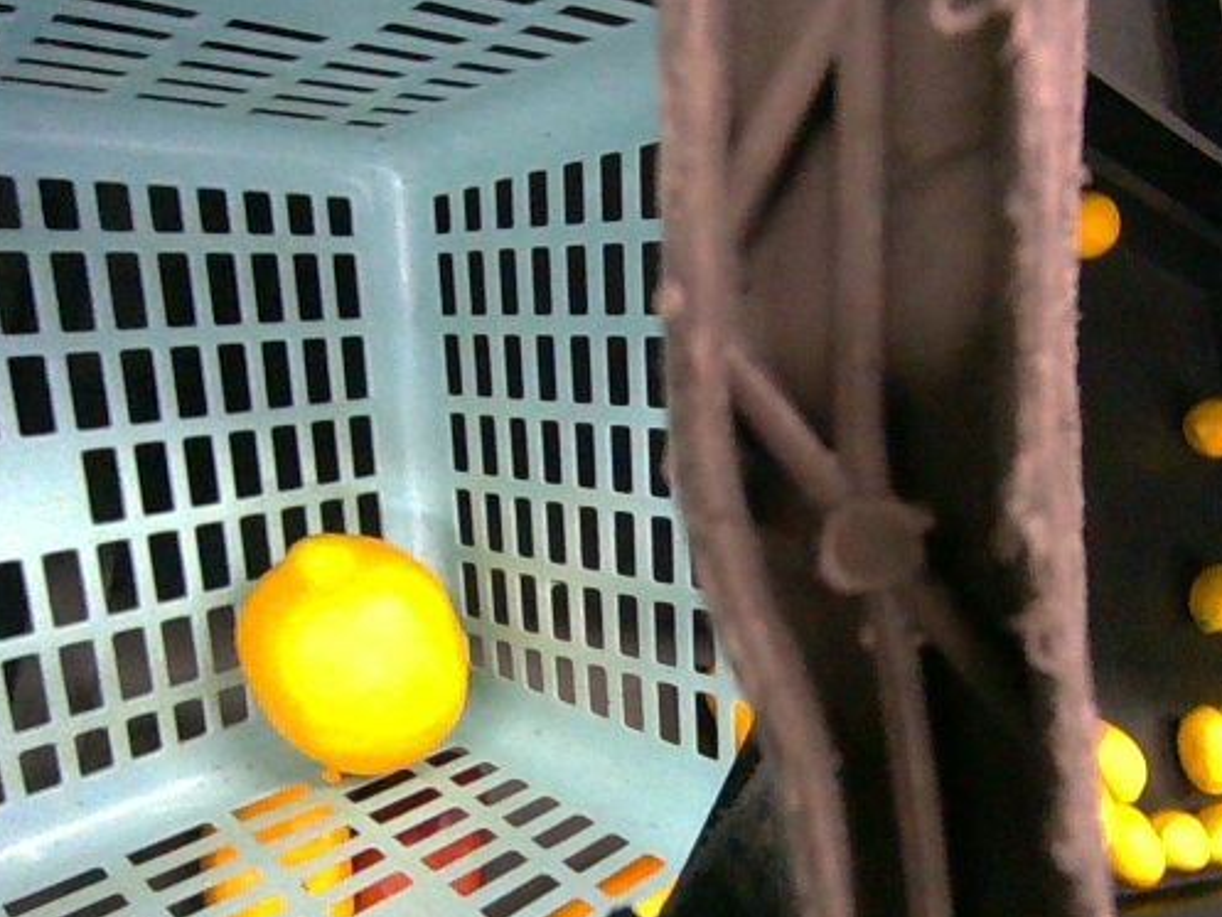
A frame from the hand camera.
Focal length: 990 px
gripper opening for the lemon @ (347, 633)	7.0 centimetres
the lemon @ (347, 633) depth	27.6 centimetres
